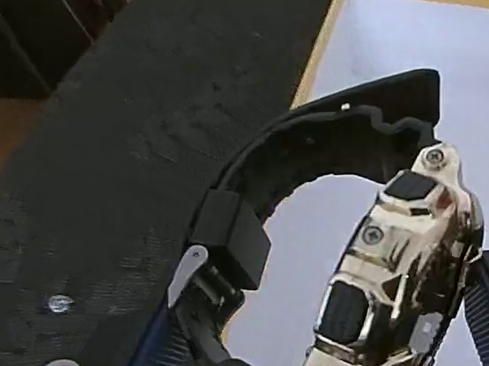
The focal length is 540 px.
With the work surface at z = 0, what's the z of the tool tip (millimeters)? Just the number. 217
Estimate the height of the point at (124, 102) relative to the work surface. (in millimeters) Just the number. 0
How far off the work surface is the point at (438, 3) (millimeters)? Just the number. 93
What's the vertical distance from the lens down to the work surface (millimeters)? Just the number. 341
